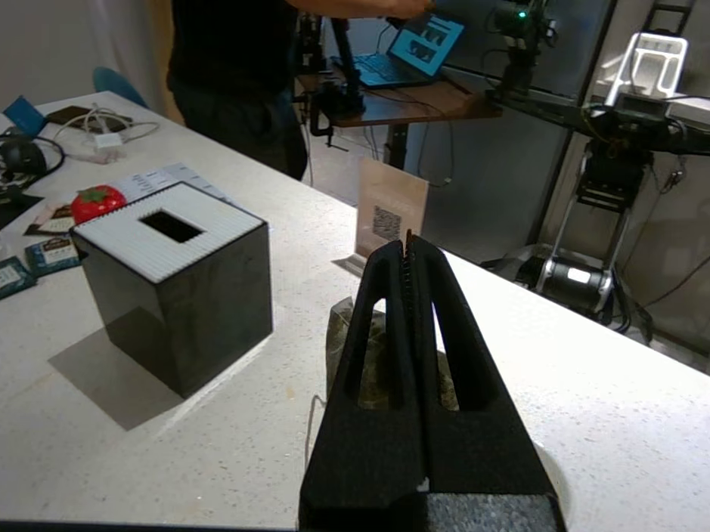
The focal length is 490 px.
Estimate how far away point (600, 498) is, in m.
0.446
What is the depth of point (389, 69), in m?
1.579
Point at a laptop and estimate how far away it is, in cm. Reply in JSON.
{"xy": [409, 66], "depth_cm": 161.3}
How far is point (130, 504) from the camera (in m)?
0.420
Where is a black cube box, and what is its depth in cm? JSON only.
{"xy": [173, 252], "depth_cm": 44.9}
